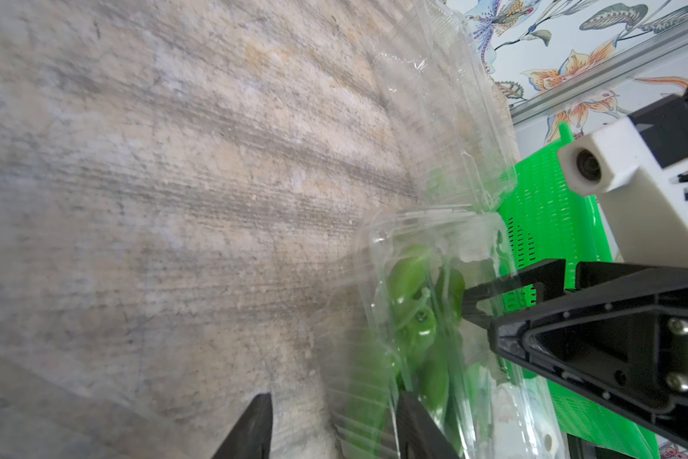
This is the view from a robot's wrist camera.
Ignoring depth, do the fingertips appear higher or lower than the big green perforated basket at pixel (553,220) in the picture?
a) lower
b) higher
a) lower
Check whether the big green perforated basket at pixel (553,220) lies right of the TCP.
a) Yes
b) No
a) Yes
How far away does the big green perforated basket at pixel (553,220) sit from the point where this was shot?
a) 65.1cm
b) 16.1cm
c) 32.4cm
c) 32.4cm
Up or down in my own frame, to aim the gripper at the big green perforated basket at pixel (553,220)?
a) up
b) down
b) down
